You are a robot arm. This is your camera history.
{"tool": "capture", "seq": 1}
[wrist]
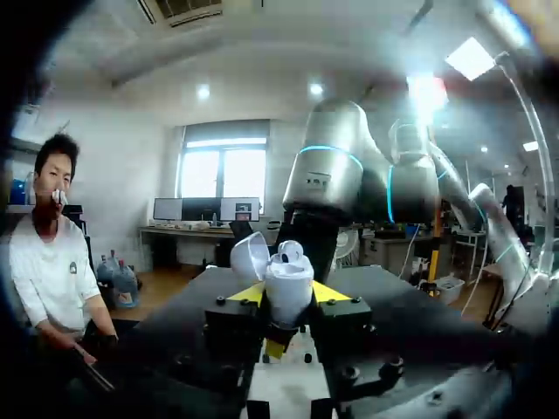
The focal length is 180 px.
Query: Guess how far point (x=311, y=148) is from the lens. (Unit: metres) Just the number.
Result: 0.22
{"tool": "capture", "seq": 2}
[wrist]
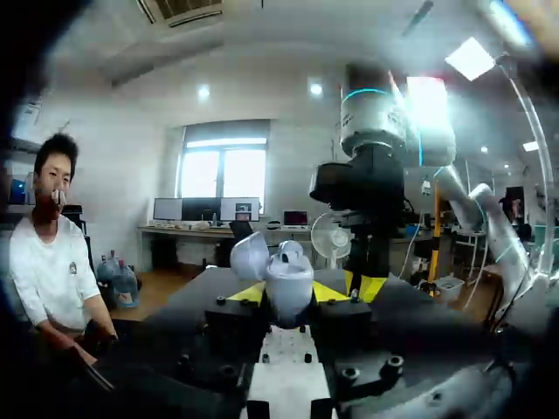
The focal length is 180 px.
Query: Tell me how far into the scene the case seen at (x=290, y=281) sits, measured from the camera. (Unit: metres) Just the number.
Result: 0.08
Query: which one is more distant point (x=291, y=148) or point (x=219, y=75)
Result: point (x=291, y=148)
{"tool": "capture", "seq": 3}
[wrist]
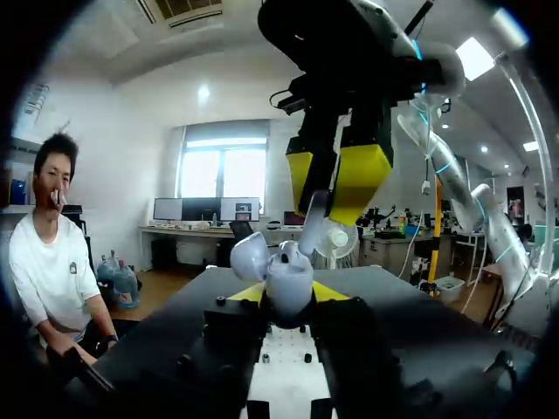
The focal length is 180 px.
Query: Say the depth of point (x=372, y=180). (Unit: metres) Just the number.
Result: 0.08
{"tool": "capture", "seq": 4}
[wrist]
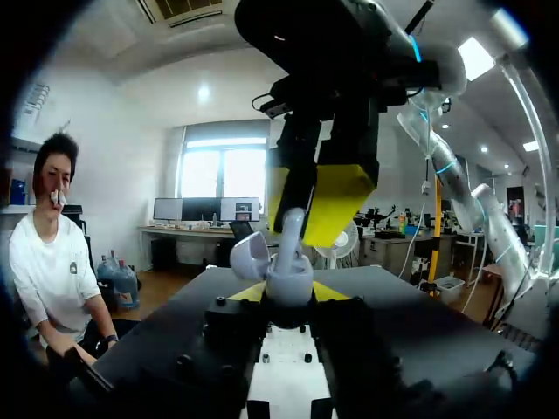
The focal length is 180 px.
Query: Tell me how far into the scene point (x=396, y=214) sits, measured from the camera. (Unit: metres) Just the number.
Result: 2.60
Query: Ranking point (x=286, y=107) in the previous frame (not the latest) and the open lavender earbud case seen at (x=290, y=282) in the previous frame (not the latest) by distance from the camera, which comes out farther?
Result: point (x=286, y=107) in the previous frame (not the latest)
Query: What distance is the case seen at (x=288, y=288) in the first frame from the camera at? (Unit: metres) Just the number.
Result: 0.09
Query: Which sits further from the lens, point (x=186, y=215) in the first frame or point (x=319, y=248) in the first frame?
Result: point (x=186, y=215) in the first frame
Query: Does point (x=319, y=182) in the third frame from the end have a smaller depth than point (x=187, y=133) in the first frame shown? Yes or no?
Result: Yes.
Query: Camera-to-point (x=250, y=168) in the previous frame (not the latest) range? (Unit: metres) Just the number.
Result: 2.85
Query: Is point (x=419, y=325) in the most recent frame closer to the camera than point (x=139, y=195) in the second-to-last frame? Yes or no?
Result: Yes.
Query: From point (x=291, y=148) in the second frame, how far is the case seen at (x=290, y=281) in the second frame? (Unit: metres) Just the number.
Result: 2.88
